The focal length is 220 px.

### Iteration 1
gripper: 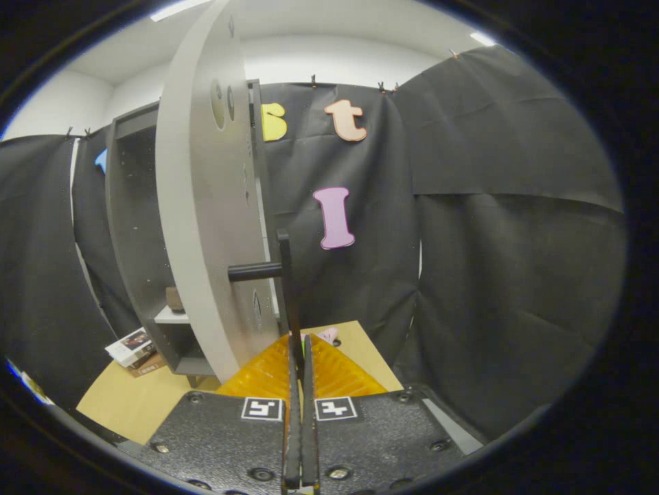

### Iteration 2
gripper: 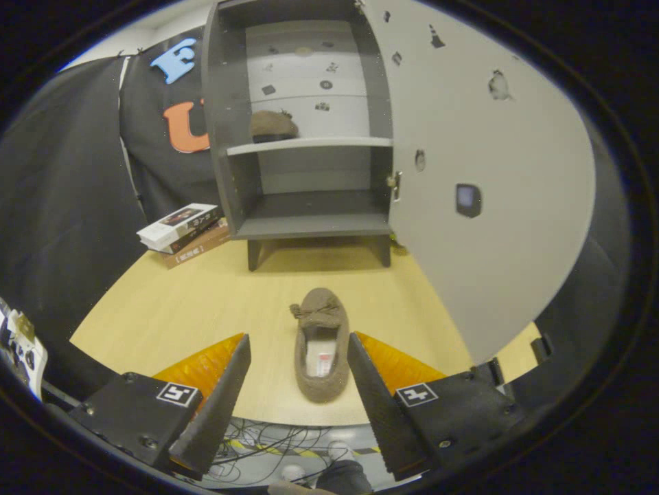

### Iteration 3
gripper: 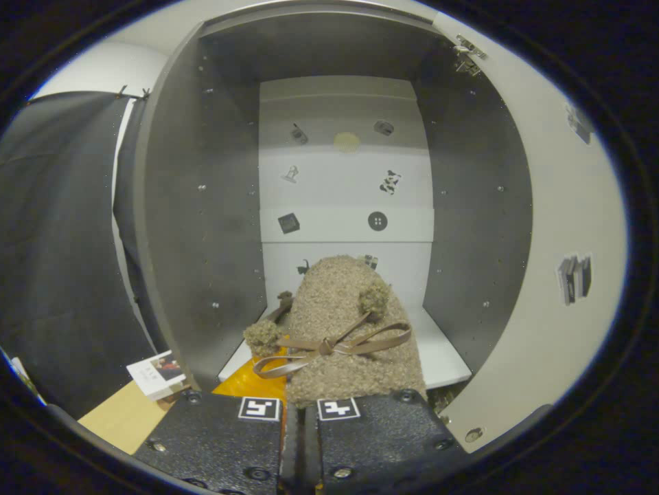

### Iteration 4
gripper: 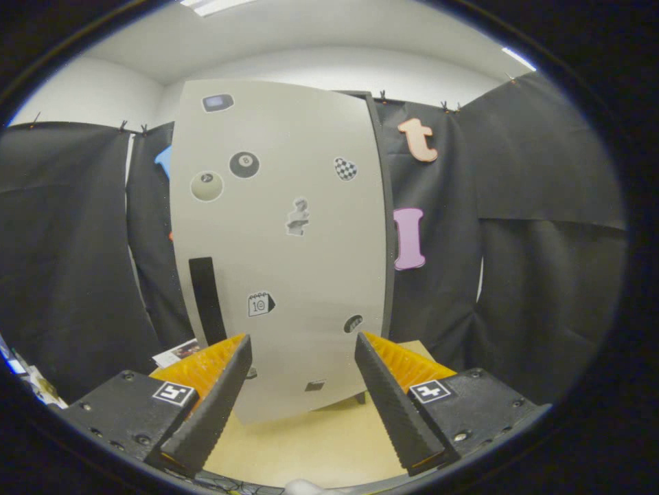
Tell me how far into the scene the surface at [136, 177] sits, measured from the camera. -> 0.821 m
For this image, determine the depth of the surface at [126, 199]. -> 0.806 m
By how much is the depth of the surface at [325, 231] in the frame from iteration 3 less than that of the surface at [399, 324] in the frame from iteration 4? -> 0.642 m
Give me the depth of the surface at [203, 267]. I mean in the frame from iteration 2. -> 0.560 m
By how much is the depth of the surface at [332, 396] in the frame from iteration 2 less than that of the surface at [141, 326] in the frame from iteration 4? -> 0.528 m
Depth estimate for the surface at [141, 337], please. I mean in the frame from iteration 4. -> 0.748 m
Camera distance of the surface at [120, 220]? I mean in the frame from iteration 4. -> 0.757 m
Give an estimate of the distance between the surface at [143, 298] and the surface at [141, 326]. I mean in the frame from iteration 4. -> 0.184 m
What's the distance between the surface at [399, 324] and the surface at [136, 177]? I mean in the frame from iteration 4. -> 1.756 m
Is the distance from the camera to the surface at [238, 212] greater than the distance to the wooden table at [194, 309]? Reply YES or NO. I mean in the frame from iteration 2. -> YES
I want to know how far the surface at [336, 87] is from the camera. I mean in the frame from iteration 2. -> 0.528 m
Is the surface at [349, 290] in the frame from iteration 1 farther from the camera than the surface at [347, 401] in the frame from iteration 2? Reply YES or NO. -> YES
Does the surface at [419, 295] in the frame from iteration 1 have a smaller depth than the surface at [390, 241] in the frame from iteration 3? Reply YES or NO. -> NO
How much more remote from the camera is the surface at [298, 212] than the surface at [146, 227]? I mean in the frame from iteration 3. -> 0.312 m
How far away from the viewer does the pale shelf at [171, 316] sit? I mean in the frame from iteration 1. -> 0.460 m
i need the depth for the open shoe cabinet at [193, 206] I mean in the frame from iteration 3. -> 0.213 m
